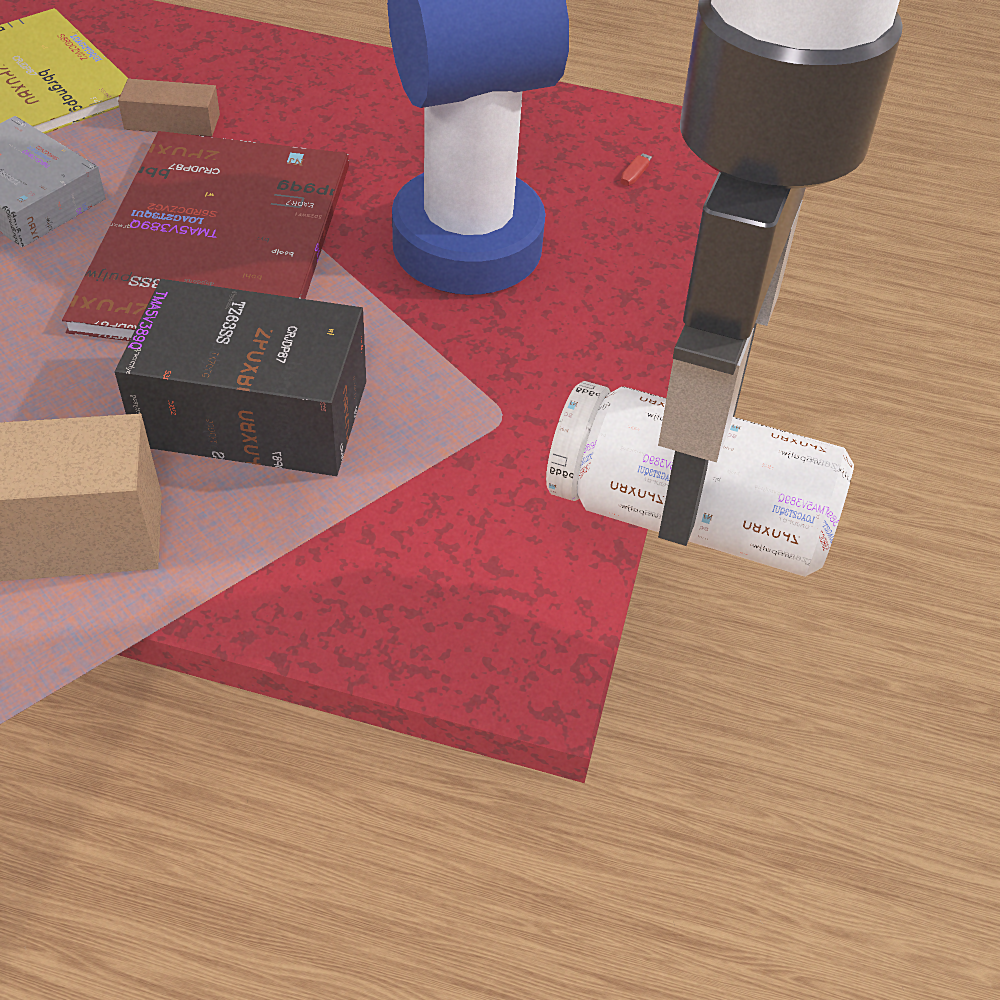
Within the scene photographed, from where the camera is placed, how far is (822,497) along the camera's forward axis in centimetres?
51.8

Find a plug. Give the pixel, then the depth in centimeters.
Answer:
(635,169), 87.3 centimeters

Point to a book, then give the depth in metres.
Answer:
[210, 226], 0.802 metres

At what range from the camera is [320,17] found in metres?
2.171

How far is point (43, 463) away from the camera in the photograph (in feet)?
1.958

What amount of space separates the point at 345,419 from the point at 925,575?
982 millimetres

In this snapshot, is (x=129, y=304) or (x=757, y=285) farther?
(x=129, y=304)

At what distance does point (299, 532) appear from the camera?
2.170 ft

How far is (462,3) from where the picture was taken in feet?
2.146

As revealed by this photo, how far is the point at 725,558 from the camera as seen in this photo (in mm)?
1456

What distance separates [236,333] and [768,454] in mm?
305

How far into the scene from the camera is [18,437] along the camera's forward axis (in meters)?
0.606

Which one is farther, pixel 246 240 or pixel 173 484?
pixel 246 240

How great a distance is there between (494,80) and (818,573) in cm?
91.4

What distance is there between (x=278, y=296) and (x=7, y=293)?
0.202 metres

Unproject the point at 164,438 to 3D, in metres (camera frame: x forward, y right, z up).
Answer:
(0.683, -0.188, 0.034)

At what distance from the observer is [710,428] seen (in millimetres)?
461

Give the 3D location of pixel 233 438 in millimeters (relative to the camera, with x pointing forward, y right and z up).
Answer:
(675, -147, 34)

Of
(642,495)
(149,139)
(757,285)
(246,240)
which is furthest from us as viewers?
(149,139)
